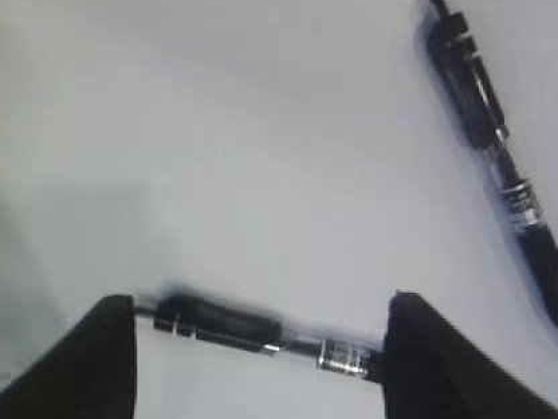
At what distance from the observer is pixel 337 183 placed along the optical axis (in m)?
0.255

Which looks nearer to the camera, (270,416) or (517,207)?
(517,207)

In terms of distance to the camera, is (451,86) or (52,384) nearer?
(52,384)

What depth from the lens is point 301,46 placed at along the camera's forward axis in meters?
0.243

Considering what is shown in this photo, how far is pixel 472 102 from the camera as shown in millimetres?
238

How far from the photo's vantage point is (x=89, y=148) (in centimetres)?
25.5

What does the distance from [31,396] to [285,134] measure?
0.584 ft

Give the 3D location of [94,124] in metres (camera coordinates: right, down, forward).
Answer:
(-0.072, -0.033, 0.253)

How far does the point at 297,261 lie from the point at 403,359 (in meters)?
0.154

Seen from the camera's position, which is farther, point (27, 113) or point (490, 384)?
point (27, 113)

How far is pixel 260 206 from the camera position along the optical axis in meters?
0.258

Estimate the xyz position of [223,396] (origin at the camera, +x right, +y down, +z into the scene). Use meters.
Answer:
(-0.023, 0.077, 0.278)

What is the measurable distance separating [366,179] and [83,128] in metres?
0.112

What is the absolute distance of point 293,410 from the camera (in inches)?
10.94

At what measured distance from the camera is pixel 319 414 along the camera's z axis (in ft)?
0.912

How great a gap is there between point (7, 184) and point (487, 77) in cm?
18.8

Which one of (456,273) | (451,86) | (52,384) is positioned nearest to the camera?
(52,384)

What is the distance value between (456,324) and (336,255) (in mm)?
54

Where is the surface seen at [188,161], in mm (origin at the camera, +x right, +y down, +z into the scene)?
(-35, -19, 255)

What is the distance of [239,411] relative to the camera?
0.916ft

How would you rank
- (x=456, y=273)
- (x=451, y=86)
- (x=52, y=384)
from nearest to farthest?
1. (x=52, y=384)
2. (x=451, y=86)
3. (x=456, y=273)

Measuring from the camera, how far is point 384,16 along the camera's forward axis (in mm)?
240

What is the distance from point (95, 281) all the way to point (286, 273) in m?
0.078
